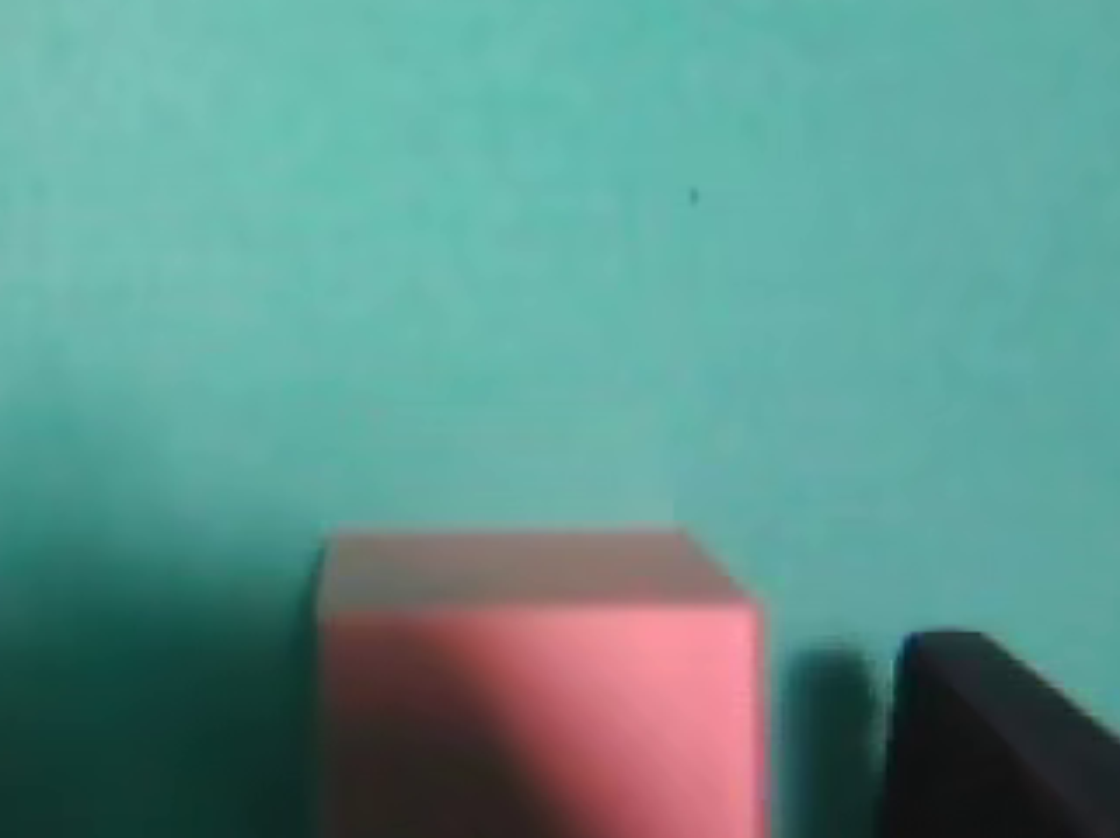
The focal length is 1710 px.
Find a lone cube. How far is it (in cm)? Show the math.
Position in the image: (542, 808)
Opposite edges: (319, 803), (765, 803)
Apparent span = 765 - 319 = 446 px
True span ≈ 3.0 cm
Distance from the camera = focal length × true span / apparent span = 1710 × 3.0 / 446 = 11.5 cm
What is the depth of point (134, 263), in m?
0.14
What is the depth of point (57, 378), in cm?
14.0
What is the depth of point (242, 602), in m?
0.14
